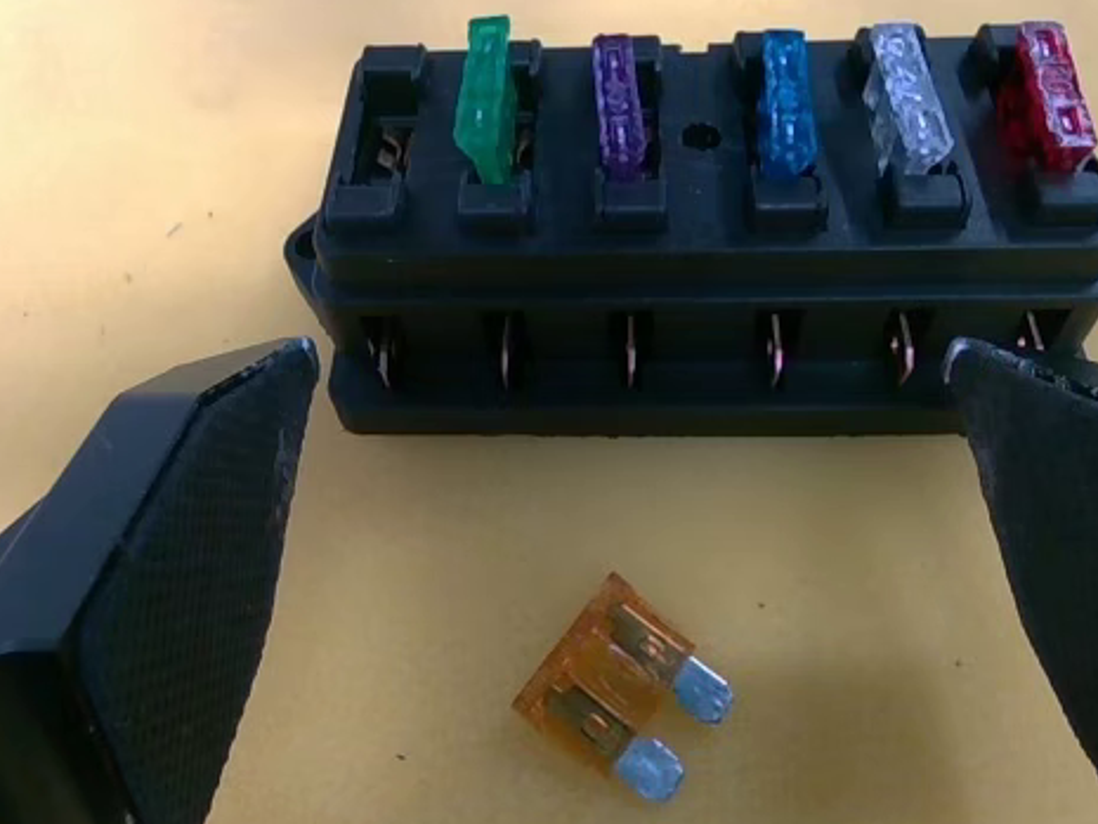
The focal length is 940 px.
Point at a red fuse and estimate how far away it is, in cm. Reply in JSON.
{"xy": [1044, 114], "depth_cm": 10.3}
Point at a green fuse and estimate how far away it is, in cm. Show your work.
Pixel: (487, 95)
Opposite edges: (480, 180), (494, 18)
Size in the image = sqrt((494 - 480)^2 + (180 - 18)^2) = 163 px
Actual size: about 2.0 cm
Distance = focal length * actual size / size in the image = 940 * 2.0 / 163 = 11.5 cm
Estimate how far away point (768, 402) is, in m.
0.12
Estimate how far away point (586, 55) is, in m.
0.12
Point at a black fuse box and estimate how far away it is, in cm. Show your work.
Pixel: (702, 298)
Opposite edges: (700, 54), (711, 434)
Size in the image = sqrt((711 - 700)^2 + (434 - 54)^2) = 380 px
Actual size: about 4.8 cm
Distance = focal length * actual size / size in the image = 940 * 4.8 / 380 = 11.9 cm
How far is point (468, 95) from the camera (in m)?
0.11
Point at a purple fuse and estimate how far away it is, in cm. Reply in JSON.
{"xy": [619, 107], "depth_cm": 11.0}
